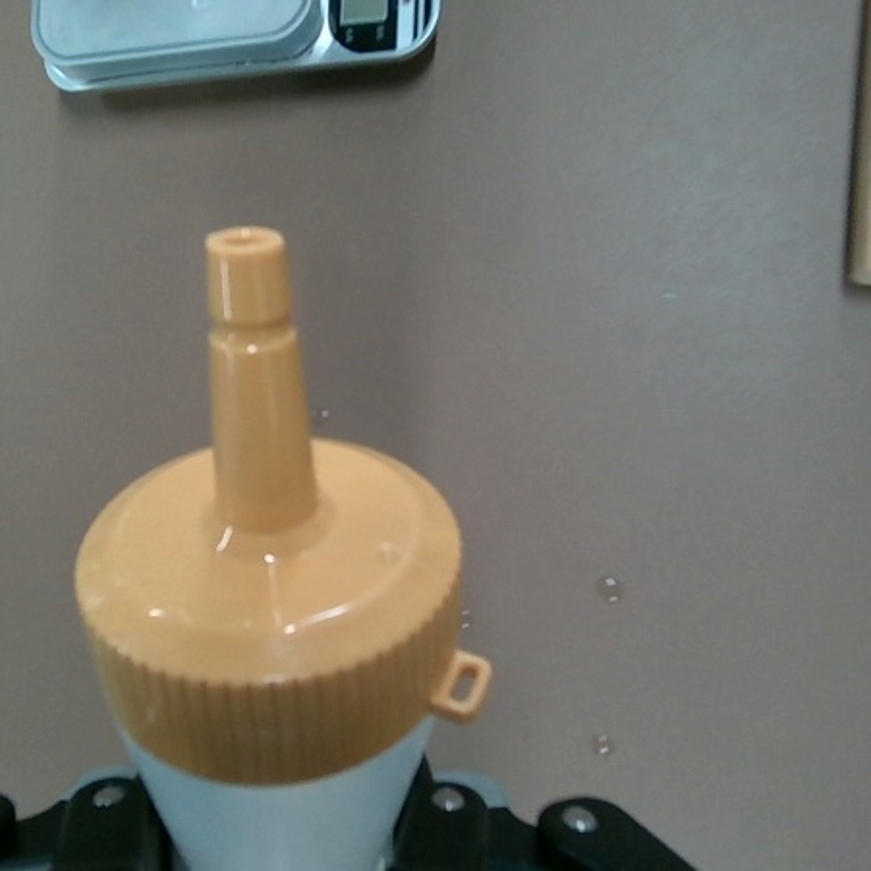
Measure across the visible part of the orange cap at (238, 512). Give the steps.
Actual span ~ 4.7 cm
Opposite edges: (77, 559), (404, 465)
Apparent span = sqrt((404 - 77)**2 + (559 - 465)**2) = 340 px
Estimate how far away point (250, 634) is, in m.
0.083
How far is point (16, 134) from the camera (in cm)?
41.1
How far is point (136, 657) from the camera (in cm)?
8.4
